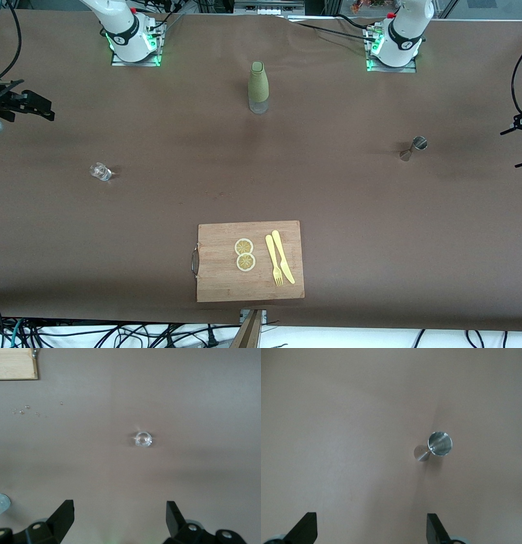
<question>How far is the surface at (321, 384) from where the picture was taken, in centimetres? Format: JSON</question>
<answer>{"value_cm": 46.5}</answer>
<question>depth from camera for the surface at (412, 473)
I need it in centimetres. Format: JSON</question>
<answer>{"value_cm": 45.2}</answer>
<question>depth from camera for the surface at (284, 388)
I need it in centimetres. Format: JSON</question>
<answer>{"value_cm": 44.8}</answer>
<question>Assess if the surface at (271, 523) is at a larger distance from the camera than the surface at (500, 356). Format: JSON</question>
<answer>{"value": false}</answer>
<question>How far apart are the surface at (330, 493) and the surface at (284, 388) in real space, point to point, in centimetres? Format: JSON</question>
<answer>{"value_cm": 28.0}</answer>
